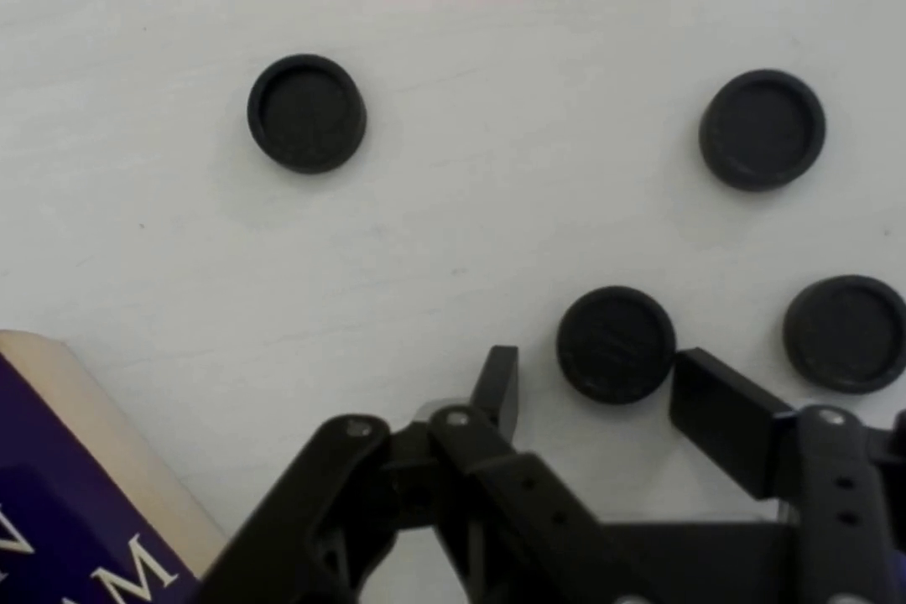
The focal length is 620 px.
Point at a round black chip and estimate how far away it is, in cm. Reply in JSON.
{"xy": [850, 325], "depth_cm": 16.1}
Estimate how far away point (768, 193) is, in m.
0.167
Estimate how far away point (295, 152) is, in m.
0.168
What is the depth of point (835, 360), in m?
0.161
